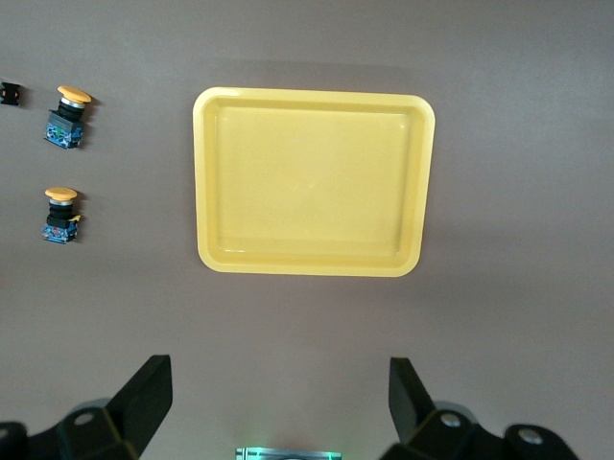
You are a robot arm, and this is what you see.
Query: How far into the scene is the point at (284,402), counting from the camera?
Options: 242mm | 651mm | 397mm
Result: 651mm
Query: Work out how far the point at (559,177) is from the point at (284,402).
Options: 290mm | 410mm | 579mm
Result: 579mm
Query: what is the distance from camera to the point at (229,406) minus the distance to the point at (570,83)
Options: 127mm | 82mm
Result: 127mm
Query: How far into the scene is the point at (317,289), counting from the camera?
Options: 347mm | 200mm | 599mm
Result: 599mm
Query: In this picture, how far from the camera is the point at (224,237)?
Options: 911mm | 579mm
Result: 579mm
Query: How far does the point at (559,177) lie from the point of view of this shot?
Options: 378mm | 1218mm | 824mm | 558mm
Result: 558mm
Query: Please report the distance between the lens and the point at (329,177).
Options: 558mm | 367mm
Result: 558mm
